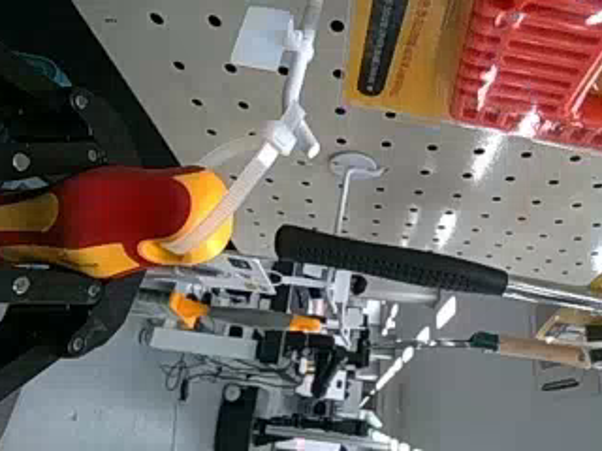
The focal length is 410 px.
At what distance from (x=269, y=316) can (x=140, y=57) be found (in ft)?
0.823

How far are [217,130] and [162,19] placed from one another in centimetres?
8.5

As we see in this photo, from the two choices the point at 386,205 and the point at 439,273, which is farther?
the point at 386,205

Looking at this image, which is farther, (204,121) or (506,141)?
(204,121)

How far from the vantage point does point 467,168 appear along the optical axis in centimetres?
26.8

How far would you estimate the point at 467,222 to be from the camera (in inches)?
13.39

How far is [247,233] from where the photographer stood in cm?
43.3

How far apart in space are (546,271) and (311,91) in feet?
1.089

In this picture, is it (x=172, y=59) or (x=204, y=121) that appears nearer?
(x=172, y=59)

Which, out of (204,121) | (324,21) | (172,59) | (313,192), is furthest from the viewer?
(313,192)

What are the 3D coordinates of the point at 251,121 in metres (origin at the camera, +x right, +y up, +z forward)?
(-0.031, 0.066, 0.260)

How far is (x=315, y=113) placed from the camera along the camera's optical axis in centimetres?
24.3

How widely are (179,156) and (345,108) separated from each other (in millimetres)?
143

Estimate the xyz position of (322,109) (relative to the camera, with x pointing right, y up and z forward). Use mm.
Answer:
(13, 68, 240)

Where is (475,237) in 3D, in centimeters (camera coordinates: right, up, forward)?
(15.9, -1.1, 36.2)

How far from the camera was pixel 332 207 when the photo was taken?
1.155 ft

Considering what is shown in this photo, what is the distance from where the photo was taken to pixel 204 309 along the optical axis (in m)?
0.408

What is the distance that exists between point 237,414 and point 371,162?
1774 mm

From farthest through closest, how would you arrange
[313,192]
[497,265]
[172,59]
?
[497,265] → [313,192] → [172,59]

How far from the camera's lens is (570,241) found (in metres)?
0.338

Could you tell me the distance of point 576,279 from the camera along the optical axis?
0.410 m

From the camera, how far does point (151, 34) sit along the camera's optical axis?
209 millimetres

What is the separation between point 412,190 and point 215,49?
0.567 feet
